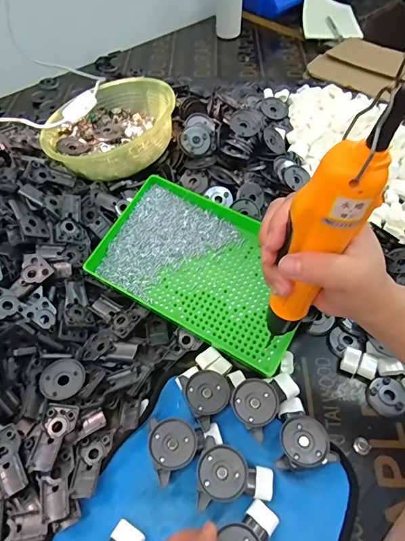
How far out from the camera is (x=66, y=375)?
38.8 centimetres

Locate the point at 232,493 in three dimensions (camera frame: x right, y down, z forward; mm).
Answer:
(25, 185, 321)

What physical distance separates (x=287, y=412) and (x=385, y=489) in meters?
0.105

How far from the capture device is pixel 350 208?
8.48 inches

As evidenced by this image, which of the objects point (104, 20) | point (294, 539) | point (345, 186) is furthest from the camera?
point (104, 20)

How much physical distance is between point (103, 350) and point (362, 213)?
295 mm

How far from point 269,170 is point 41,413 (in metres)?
0.416

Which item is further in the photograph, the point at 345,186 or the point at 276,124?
the point at 276,124

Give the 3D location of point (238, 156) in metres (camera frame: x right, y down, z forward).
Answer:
(0.050, -0.156, 0.528)

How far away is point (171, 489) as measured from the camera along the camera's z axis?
1.123ft

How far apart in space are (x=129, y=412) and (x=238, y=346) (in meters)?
0.130

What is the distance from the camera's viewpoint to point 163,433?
1.152 ft

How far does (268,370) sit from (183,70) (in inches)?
26.80

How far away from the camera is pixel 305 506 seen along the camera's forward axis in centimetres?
33.3

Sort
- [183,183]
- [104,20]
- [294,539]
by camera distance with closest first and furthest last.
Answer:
[294,539], [183,183], [104,20]

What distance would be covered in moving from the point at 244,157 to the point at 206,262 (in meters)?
0.171

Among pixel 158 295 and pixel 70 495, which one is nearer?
pixel 70 495

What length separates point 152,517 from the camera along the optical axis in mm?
329

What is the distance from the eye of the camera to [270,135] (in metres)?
0.575

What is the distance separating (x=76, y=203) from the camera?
482 millimetres

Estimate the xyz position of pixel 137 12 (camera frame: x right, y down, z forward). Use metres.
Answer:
(-0.240, -0.945, 1.417)

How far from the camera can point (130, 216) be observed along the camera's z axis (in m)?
0.476
